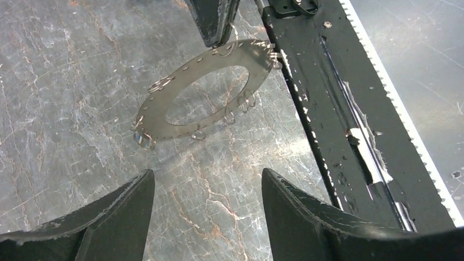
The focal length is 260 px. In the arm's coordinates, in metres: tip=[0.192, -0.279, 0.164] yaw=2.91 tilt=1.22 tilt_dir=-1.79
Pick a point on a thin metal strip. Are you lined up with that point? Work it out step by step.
Thin metal strip: at (448, 204)
Where the gripper would land if lowered vertically: (214, 205)
Gap right in the image ≈ 0.262 m
Gap up in the image ≈ -0.002 m
Image right, in the arm's axes = (cos(yaw), sin(yaw)) = (cos(2.91), sin(2.91)) = (-0.973, 0.230)
Image up, in the arm's axes = (-sin(yaw), cos(yaw)) = (-0.230, -0.973)
Move = gap right × image right + gap up × image up = 0.262 × (-0.973, 0.230) + (-0.002) × (-0.230, -0.973) = (-0.254, 0.062) m
New position = tip + move = (0.192, -0.279) + (-0.254, 0.062) = (-0.062, -0.217) m
Length of the move = √((-0.254)² + 0.062²) = 0.261 m
Lined up (within 0.02 m)? 0.261 ≥ 0.02, so no
